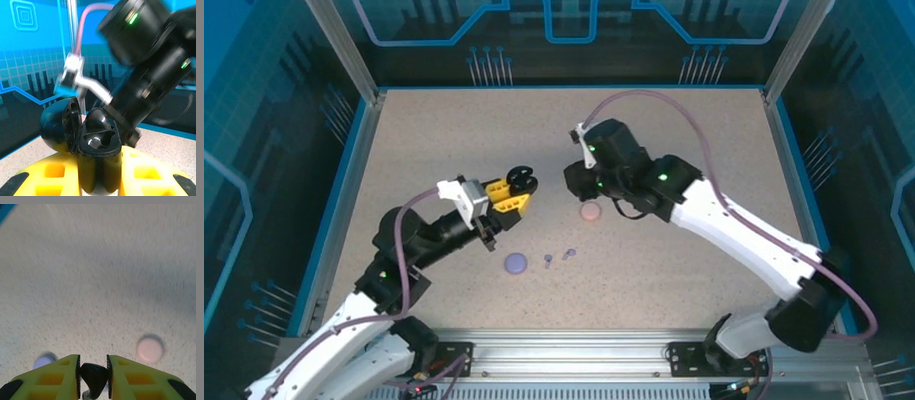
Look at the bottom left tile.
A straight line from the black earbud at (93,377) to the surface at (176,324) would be 290 mm long.
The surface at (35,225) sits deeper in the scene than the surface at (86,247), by 71 mm.
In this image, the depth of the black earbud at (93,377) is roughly 88 mm.
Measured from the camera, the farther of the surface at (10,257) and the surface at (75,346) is the surface at (10,257).
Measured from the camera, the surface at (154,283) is 368 mm away.
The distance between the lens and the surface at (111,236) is 437 mm.
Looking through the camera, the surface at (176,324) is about 329 mm away.
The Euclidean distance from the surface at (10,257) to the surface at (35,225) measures 137 mm.
